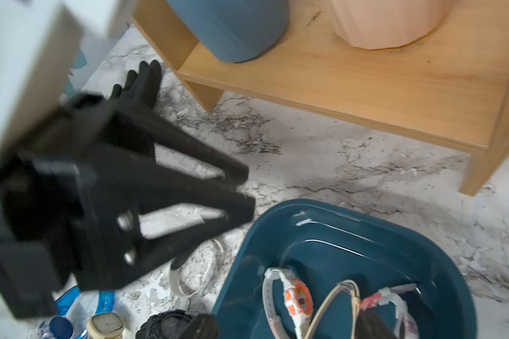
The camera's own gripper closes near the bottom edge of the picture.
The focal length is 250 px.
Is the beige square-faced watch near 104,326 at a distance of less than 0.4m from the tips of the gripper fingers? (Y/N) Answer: Y
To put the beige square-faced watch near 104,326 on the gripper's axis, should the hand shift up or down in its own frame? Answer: down
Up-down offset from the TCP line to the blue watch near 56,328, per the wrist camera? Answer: down 0.184m
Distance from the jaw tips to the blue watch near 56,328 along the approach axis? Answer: 0.129m
